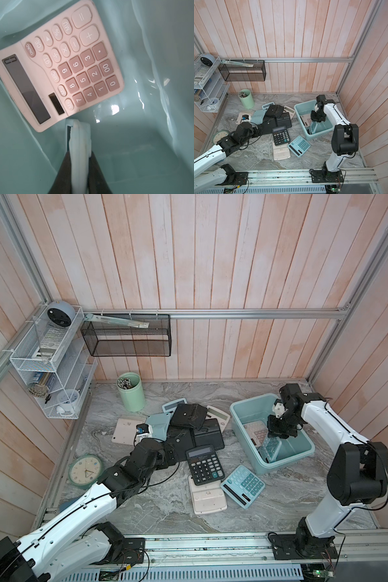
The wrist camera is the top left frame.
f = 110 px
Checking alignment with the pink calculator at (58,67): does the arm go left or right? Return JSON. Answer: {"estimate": "left"}
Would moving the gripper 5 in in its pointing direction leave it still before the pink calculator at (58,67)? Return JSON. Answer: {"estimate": false}
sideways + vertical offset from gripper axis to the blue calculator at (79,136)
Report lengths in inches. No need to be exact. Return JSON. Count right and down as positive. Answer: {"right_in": 0, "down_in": -1}
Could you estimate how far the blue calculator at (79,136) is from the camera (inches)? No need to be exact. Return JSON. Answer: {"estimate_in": 3}
